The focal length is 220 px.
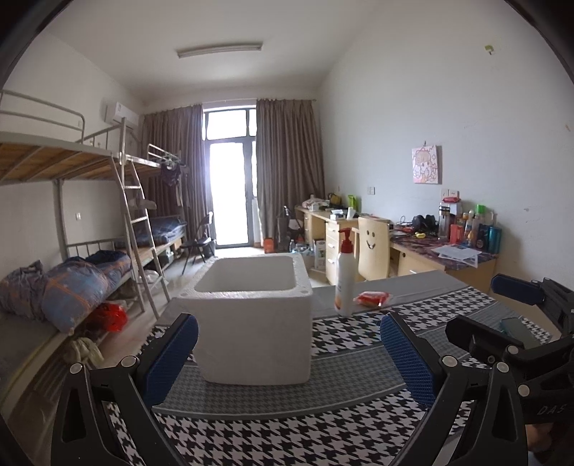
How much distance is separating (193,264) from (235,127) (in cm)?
255.8

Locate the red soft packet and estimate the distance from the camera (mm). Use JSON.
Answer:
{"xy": [372, 299], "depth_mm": 498}

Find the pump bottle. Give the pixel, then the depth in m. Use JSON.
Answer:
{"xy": [345, 276], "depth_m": 0.453}

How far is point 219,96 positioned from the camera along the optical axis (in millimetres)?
3379

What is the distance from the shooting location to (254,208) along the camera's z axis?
3970 millimetres

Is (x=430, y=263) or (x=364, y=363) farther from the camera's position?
(x=430, y=263)

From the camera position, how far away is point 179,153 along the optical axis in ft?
11.030

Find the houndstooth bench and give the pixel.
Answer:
[287, 441]

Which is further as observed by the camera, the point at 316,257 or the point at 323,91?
the point at 323,91

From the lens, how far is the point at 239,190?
3899mm

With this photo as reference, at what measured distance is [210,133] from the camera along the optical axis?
364.7 cm

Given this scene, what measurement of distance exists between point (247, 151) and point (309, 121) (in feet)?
4.159

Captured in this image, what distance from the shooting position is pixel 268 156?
374.4 cm

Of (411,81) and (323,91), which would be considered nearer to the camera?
(411,81)

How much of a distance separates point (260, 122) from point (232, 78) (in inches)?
39.49

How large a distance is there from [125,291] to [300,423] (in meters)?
2.446

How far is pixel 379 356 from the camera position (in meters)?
0.323

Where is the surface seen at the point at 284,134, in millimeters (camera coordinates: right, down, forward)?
(-41, -1774, 3712)

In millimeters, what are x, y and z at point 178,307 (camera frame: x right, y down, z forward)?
(-290, 195, 514)

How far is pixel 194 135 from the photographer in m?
3.422
